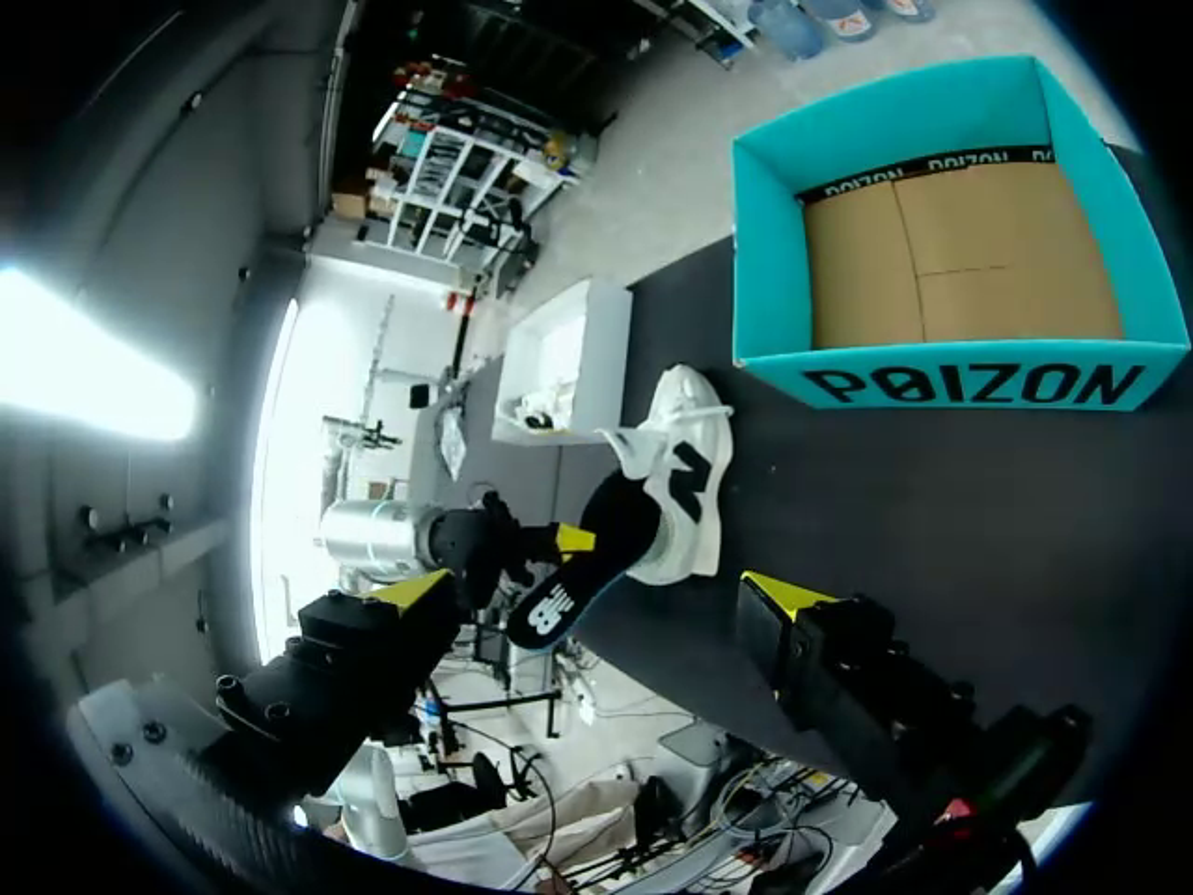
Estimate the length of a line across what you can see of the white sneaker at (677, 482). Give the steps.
Actual size ≈ 25.3 cm
Edges: (658, 380), (694, 573)
Size in the image = √((694 − 658)² + (573 − 380)²) = 196 px
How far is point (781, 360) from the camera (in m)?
0.28
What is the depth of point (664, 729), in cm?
135.9
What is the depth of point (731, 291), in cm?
52.0
